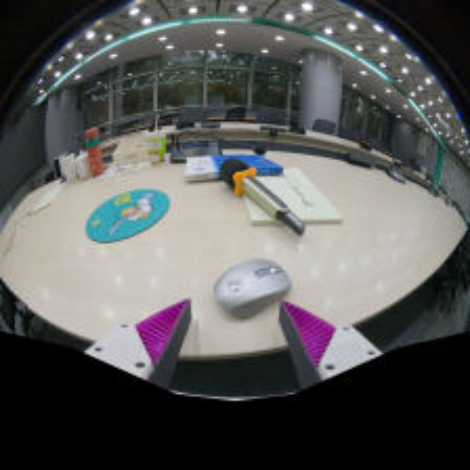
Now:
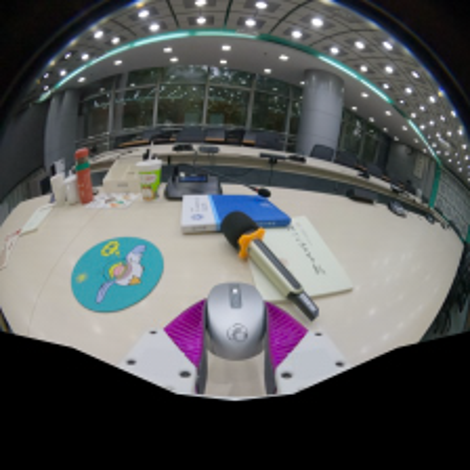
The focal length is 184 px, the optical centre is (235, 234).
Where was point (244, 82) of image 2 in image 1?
[242, 63]
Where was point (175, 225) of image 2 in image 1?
[180, 178]
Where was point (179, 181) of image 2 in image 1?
[183, 148]
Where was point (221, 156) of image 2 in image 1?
[223, 130]
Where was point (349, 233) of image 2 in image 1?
[342, 185]
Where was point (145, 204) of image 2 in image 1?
[153, 168]
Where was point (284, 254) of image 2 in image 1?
[276, 193]
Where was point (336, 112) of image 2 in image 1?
[336, 88]
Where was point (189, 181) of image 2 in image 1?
[192, 147]
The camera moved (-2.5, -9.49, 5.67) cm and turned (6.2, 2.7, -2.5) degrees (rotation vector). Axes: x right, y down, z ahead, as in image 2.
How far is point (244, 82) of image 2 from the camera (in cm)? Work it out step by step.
Same point in image 1: (242, 63)
Lens distortion: too large to triangulate
Depth by eye ≈ 390.9 cm
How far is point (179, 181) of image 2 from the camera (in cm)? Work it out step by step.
Same point in image 1: (183, 148)
Lens distortion: too large to triangulate
Depth by eye ≈ 64.1 cm
